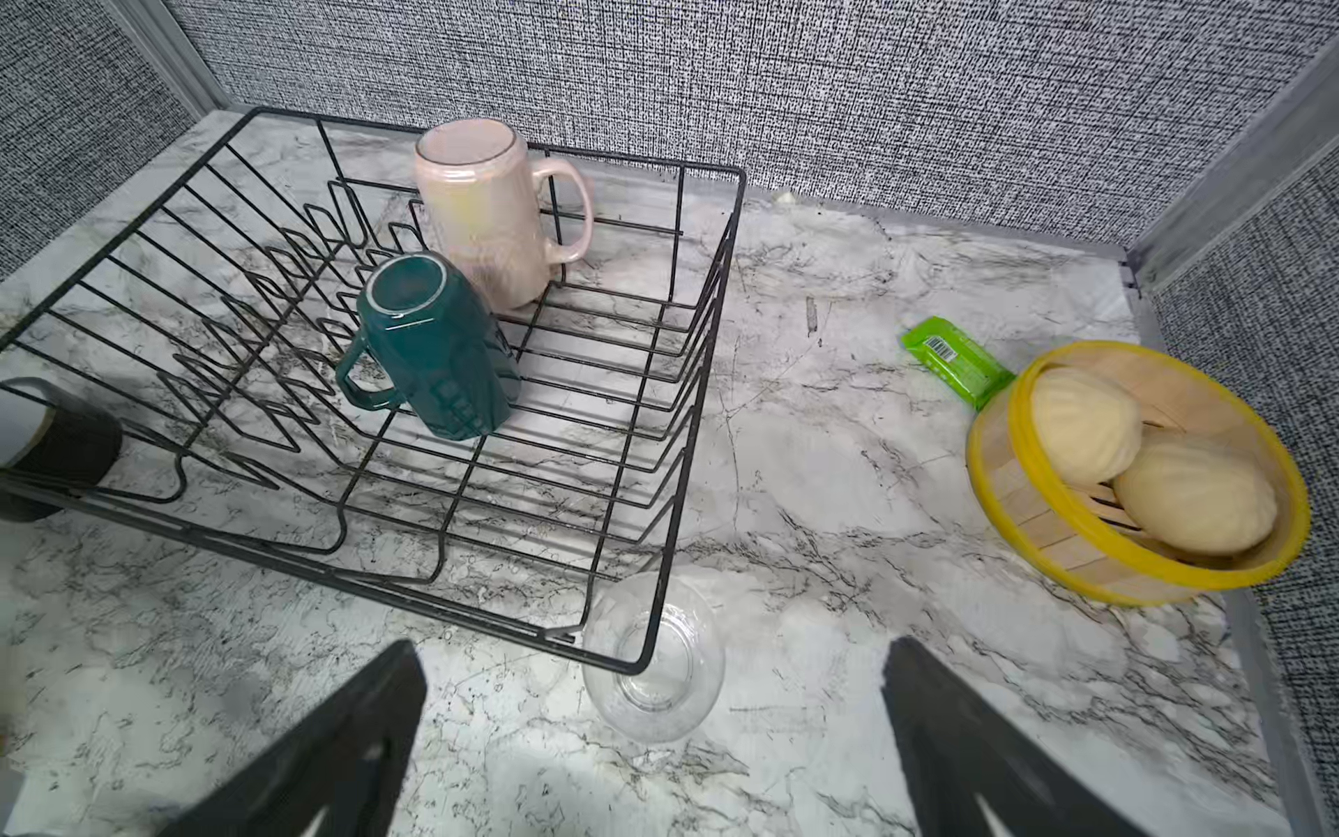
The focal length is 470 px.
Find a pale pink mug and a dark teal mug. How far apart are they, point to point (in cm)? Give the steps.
Pale pink mug: at (485, 217), depth ≈ 34.8 cm
Dark teal mug: at (434, 349), depth ≈ 28.9 cm
Difference across the image ≈ 9.9 cm
Depth difference = 34.8 − 28.9 = 5.9 cm
Total distance = √(difference across the image² + depth difference²) = √(9.9² + 5.9²) = 11.5 cm
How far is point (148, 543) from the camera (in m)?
0.35
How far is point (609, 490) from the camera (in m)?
0.36
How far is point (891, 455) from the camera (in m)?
0.38
